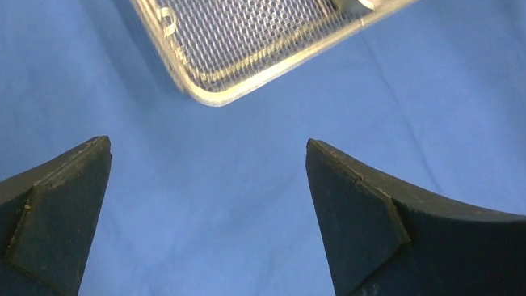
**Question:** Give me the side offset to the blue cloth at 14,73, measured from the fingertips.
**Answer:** Left: 16.1 cm

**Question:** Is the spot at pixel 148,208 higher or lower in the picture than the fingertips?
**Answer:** Lower

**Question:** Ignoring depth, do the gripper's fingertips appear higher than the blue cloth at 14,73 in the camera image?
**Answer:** No

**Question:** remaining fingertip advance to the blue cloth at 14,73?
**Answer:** 12.1 cm

